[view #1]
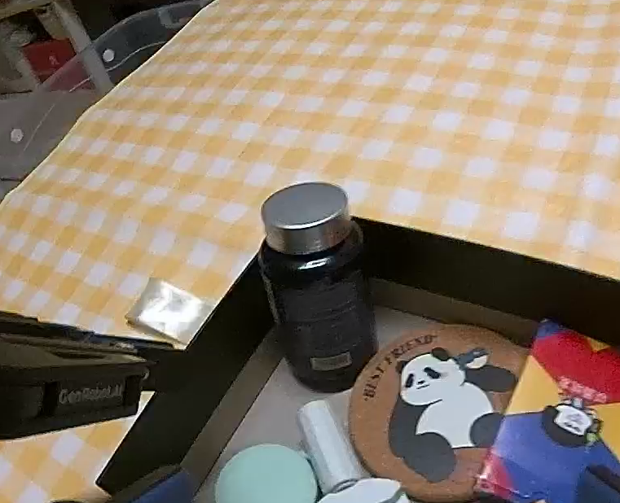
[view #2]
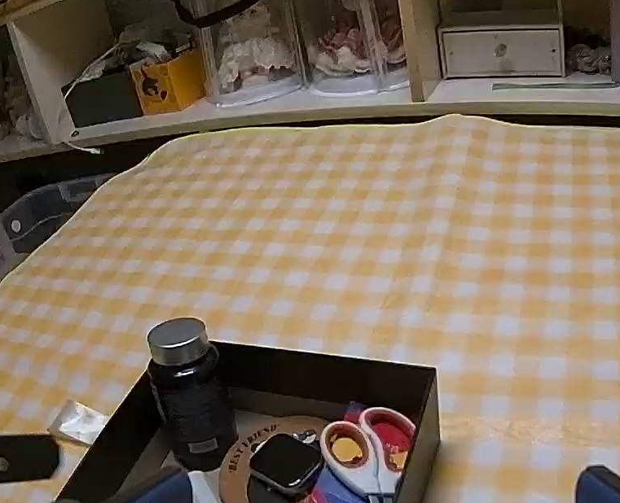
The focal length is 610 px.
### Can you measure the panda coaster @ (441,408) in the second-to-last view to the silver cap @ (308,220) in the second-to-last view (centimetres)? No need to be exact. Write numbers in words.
Eleven centimetres.

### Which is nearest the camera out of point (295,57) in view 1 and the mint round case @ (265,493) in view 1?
The mint round case @ (265,493) in view 1.

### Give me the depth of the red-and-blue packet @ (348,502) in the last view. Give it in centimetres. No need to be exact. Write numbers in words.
Thirty-four centimetres.

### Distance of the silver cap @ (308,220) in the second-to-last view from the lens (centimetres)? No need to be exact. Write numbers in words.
Twenty-seven centimetres.

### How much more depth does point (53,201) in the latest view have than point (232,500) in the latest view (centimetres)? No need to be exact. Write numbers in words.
Sixty-seven centimetres.

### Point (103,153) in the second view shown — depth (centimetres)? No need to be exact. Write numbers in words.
One hundred four centimetres.

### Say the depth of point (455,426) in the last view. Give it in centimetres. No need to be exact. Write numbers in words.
Forty centimetres.

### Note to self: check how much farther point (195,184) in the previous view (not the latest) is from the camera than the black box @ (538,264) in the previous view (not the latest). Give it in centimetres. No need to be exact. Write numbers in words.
Twenty-one centimetres.

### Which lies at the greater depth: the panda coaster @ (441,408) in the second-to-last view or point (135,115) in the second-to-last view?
Point (135,115) in the second-to-last view.

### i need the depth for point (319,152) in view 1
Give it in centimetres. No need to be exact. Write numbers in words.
Forty-five centimetres.

